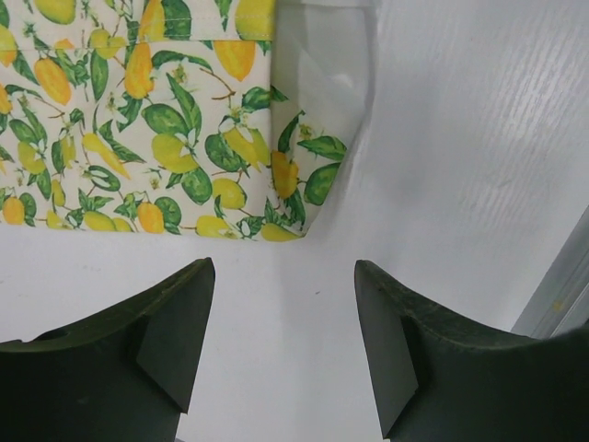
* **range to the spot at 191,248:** 23 centimeters
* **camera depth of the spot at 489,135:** 15 centimeters
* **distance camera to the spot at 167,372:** 10 centimeters
